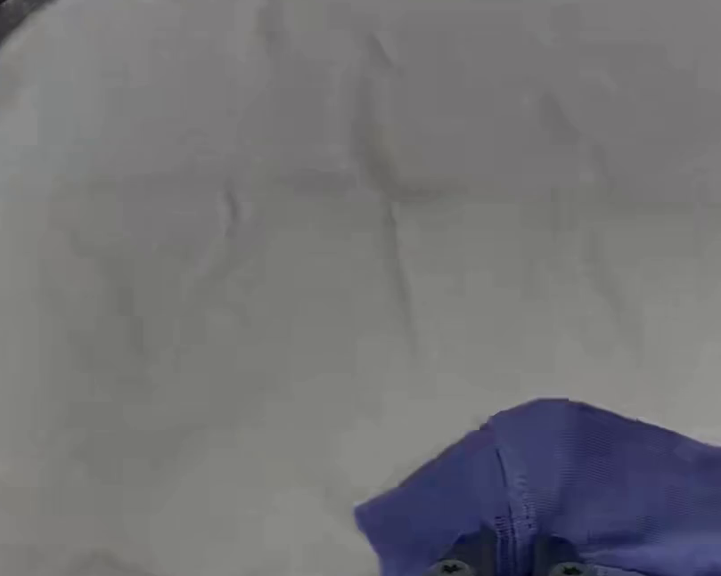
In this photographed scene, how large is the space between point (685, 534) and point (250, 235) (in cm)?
21.4

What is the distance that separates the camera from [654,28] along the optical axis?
316 mm

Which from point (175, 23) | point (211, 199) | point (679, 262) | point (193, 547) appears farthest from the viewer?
point (175, 23)

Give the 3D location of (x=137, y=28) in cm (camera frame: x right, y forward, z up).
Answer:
(-23.6, 44.5, 25.0)

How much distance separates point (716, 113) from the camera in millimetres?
248

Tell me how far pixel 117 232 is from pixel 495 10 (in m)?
0.30

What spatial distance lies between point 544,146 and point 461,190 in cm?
5.5

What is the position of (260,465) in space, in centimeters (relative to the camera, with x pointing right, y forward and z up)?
(-3.9, 17.8, -6.2)

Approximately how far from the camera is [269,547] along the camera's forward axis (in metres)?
0.16

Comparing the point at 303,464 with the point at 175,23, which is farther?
the point at 175,23

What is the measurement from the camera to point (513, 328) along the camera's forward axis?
189mm

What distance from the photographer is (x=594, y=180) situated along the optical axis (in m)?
0.23

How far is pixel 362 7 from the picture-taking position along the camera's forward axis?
1.234 feet

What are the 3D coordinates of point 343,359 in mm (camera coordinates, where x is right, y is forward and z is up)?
(-7, 196, -27)

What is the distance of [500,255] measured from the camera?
0.688 feet

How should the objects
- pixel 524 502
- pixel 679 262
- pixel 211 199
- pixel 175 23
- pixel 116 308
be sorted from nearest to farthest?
pixel 524 502
pixel 679 262
pixel 116 308
pixel 211 199
pixel 175 23

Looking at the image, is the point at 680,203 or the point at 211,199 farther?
the point at 211,199

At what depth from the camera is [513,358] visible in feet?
0.60

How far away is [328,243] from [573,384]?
122mm

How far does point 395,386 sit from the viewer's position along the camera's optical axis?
0.607 ft

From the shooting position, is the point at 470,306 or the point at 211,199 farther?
the point at 211,199

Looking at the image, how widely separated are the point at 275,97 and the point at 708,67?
0.30 m

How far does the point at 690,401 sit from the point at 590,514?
0.09 meters
